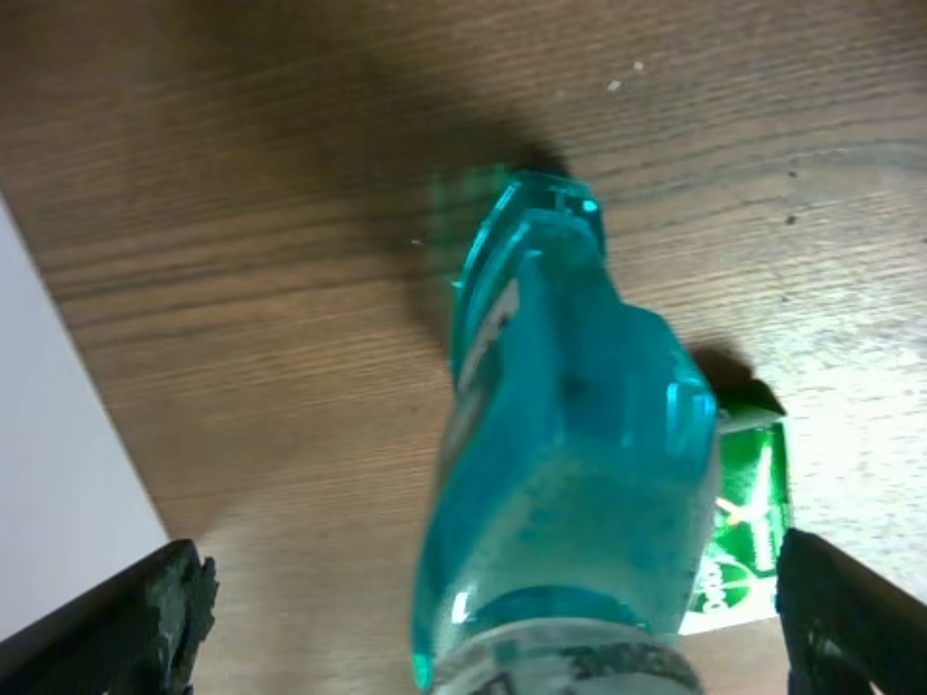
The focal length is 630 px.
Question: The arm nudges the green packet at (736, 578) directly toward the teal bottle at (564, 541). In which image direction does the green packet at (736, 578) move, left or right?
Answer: left

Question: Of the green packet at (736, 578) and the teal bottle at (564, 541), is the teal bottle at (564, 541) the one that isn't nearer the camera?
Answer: no

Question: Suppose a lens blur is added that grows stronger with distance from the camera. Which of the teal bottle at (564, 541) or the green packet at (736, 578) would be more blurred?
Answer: the green packet

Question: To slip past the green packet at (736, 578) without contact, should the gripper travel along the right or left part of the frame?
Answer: left

